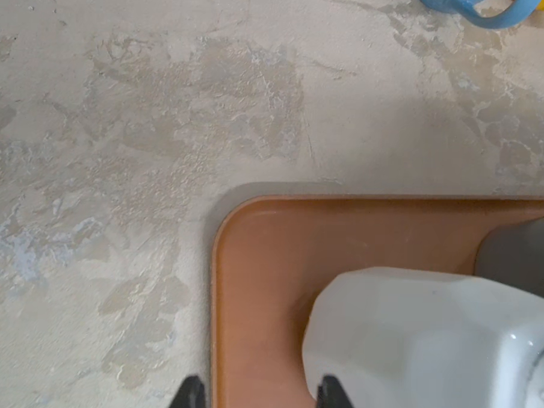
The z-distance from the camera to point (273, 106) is 11 inches.
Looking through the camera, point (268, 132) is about 11 inches away.
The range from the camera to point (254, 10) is 11 inches.
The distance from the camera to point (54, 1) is 10 inches.
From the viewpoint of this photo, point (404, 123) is 12 inches away.
